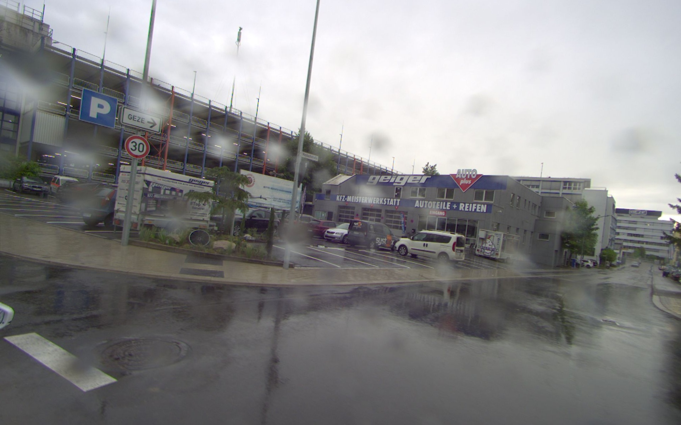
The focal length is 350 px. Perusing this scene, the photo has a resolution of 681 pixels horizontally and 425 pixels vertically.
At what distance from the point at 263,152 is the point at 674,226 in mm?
52924

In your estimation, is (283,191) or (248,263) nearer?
(248,263)

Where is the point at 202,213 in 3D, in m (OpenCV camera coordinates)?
(-4.93, -0.30, 12.38)

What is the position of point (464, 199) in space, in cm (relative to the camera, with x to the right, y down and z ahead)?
(1524, -271, 4359)

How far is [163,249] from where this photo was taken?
945cm

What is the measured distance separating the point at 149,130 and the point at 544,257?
2108 inches

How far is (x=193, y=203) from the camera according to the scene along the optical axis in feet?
39.6

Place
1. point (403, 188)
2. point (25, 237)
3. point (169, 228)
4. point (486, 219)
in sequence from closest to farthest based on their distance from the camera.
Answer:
point (25, 237) → point (169, 228) → point (486, 219) → point (403, 188)

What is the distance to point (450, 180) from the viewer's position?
148 feet

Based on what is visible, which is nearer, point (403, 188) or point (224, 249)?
point (224, 249)

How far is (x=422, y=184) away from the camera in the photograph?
47.7 meters

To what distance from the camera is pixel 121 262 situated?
24.9 feet

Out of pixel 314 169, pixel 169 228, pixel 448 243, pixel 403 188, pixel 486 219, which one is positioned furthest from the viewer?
pixel 314 169

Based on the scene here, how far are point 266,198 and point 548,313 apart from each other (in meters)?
11.6

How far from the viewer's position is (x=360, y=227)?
74.5 ft

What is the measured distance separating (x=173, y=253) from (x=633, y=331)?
447 inches

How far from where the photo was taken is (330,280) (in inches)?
373

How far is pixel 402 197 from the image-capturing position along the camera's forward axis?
49659 millimetres

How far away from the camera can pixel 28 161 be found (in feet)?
114

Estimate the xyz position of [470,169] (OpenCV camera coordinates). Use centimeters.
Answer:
(1593, -628, 4329)

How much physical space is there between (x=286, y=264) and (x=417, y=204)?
1396 inches

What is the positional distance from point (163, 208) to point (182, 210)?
2.23 feet

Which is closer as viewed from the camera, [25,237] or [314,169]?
[25,237]
